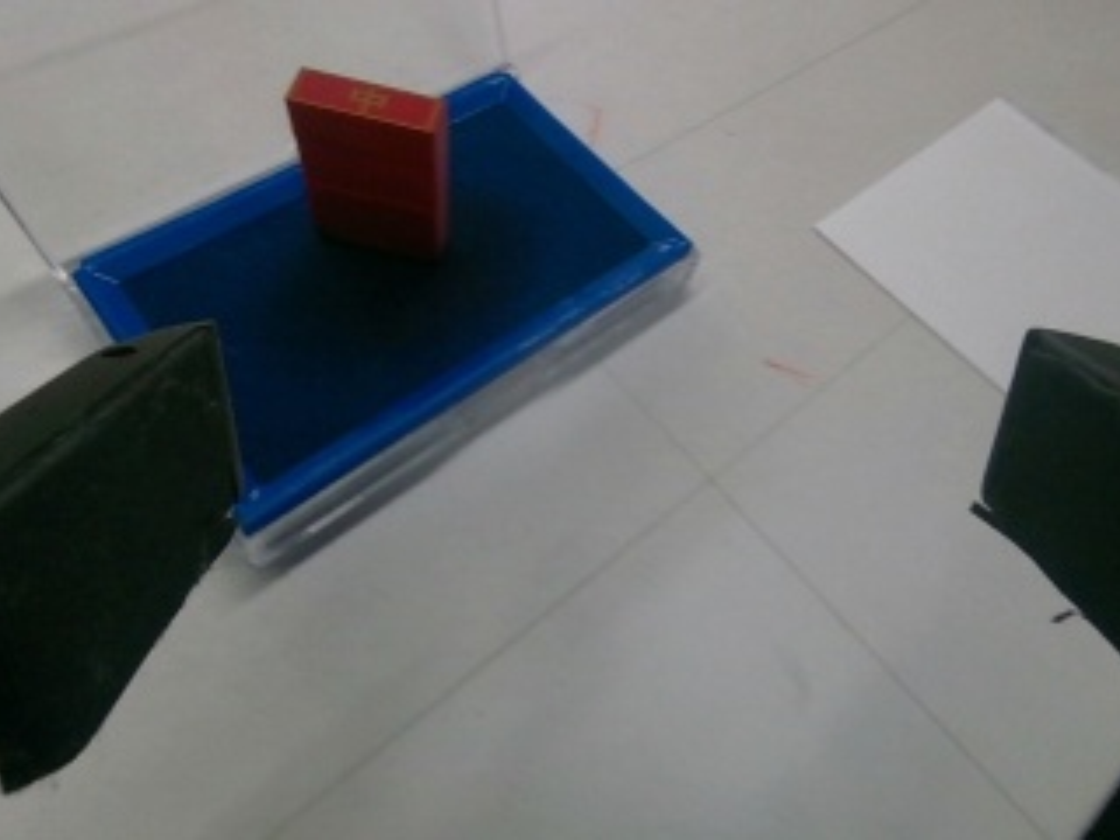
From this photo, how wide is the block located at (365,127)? 3.3 cm
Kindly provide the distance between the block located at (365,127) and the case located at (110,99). 12.0 cm
